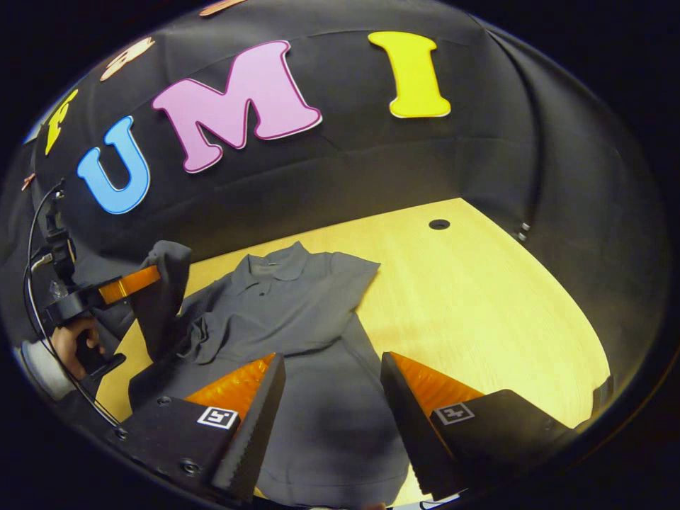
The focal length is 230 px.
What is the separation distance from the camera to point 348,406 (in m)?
0.22

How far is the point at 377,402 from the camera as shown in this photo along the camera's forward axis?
0.705ft

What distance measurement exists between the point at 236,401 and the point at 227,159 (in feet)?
1.81

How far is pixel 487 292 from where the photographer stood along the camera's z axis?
0.32 metres

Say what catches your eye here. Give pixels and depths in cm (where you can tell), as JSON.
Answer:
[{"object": "cable", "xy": [27, 283]}, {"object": "wooden table", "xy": [483, 304], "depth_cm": 30.4}, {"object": "grey collared shirt", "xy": [299, 311], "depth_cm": 38.8}, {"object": "sleeve", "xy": [164, 298]}]

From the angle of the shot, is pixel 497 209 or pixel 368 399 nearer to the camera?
pixel 368 399

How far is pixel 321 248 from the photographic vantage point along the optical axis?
578 mm

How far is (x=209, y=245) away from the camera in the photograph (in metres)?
0.66

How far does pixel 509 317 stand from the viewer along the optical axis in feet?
0.86

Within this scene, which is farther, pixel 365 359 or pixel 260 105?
pixel 260 105

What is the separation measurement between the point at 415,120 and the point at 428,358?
55.7 centimetres

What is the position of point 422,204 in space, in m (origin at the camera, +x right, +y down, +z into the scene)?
(0.251, -0.174, 0.643)

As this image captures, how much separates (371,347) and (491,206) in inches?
24.45

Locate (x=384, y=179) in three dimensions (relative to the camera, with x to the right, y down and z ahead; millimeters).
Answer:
(121, -227, 566)

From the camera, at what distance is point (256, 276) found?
0.54 m

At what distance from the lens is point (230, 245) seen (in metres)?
0.67

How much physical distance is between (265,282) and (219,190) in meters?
0.30

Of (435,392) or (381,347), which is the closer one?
(435,392)
